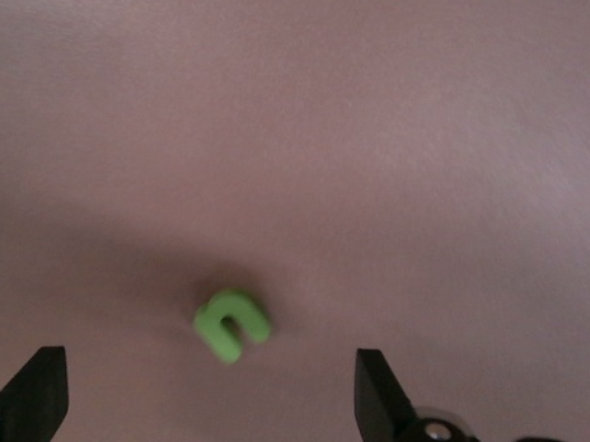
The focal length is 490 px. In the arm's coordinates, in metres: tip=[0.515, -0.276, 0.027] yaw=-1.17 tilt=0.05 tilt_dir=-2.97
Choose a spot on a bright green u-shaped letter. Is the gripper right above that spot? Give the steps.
Bright green u-shaped letter: pixel (219, 328)
Going straight down, the gripper lands at: (216, 340)
Offset right in the image ~ 0.001 m
Offset up in the image ~ 0.005 m
Image right, in the arm's axes = (cos(yaw), sin(yaw)) = (cos(-1.17), sin(-1.17)) = (0.390, -0.921)
Image up, in the arm's axes = (-sin(yaw), cos(yaw)) = (0.921, 0.390)
Move = offset right * image right + offset up * image up = 0.001 * (0.390, -0.921) + 0.005 * (0.921, 0.390) = (0.005, 0.001) m
New position = tip + move = (0.515, -0.276) + (0.005, 0.001) = (0.520, -0.275) m
Length of the move = sqrt(0.005**2 + 0.001**2) = 0.005 m
Lined up (within 0.02 m)? 0.005 < 0.02, so yes
